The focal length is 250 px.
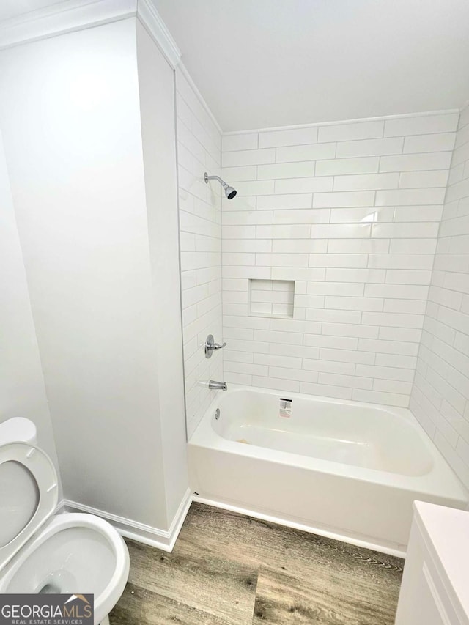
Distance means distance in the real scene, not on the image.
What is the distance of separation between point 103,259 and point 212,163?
1076mm

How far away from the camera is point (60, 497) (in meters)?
1.50

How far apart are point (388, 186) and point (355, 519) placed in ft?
6.66

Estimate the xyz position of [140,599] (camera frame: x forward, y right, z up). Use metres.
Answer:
(1.18, -0.44, -1.33)

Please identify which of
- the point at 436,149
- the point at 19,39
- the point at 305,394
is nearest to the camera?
the point at 19,39

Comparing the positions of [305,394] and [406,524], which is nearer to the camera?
[406,524]

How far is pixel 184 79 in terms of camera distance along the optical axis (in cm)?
127

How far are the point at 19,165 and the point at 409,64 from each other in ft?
6.04

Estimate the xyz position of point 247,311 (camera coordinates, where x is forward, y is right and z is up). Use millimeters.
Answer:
(2105, 106, 6)

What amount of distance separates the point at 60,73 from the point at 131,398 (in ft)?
4.52

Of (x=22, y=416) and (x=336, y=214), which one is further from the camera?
(x=336, y=214)

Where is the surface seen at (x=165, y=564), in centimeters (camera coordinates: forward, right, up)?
(131, -35, -130)

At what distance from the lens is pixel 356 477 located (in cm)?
136

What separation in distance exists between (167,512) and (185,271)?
129cm

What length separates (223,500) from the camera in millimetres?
1634

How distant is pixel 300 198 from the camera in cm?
183

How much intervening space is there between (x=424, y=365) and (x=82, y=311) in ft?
6.93

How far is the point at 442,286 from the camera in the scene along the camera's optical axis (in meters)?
1.59

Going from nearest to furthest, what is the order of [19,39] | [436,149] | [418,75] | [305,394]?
1. [19,39]
2. [418,75]
3. [436,149]
4. [305,394]

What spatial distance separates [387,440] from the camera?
1.90 meters

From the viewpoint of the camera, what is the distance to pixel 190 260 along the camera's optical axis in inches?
57.4

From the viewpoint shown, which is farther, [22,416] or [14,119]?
[22,416]

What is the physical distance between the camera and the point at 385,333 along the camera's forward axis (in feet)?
6.14
